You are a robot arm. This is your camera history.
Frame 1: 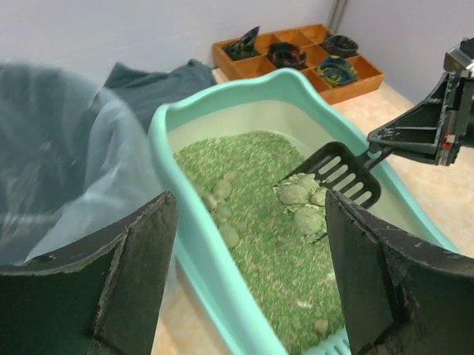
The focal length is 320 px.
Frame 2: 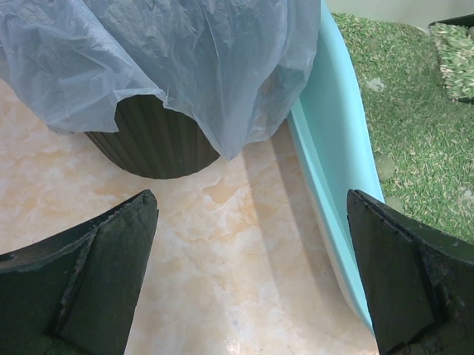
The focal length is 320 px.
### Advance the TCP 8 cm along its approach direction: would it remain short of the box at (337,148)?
yes

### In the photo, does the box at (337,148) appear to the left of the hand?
no

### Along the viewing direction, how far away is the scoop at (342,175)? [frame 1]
42.5 cm

